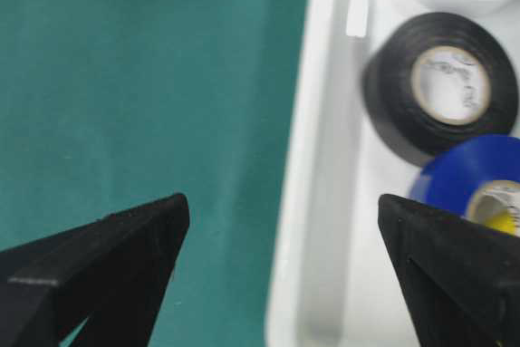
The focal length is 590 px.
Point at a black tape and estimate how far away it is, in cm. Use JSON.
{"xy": [415, 135], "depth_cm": 25.7}
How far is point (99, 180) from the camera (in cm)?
24.0
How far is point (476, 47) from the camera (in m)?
0.27
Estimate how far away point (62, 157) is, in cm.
23.8
